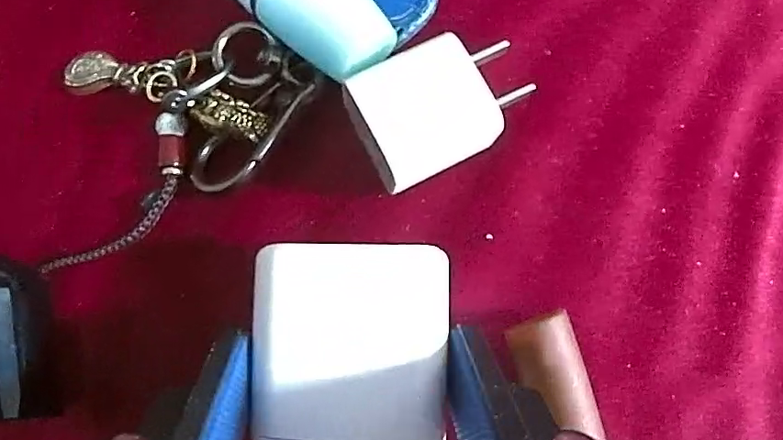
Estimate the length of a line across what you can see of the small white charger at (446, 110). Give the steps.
Actual size ≈ 2.8 cm
Edges: (415, 47), (469, 156)
Apparent size = √((469 − 415)² + (156 − 47)²) = 122 px
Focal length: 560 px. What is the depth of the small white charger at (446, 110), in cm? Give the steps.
Distance = focal length × actual size / apparent size = 560 × 2.8 / 122 = 12.9 cm
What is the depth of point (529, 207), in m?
0.142
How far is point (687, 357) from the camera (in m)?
0.134
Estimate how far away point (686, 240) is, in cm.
14.1
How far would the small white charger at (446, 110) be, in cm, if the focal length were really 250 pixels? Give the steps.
Distance = focal length × actual size / apparent size = 250 × 2.8 / 122 = 5.7 cm
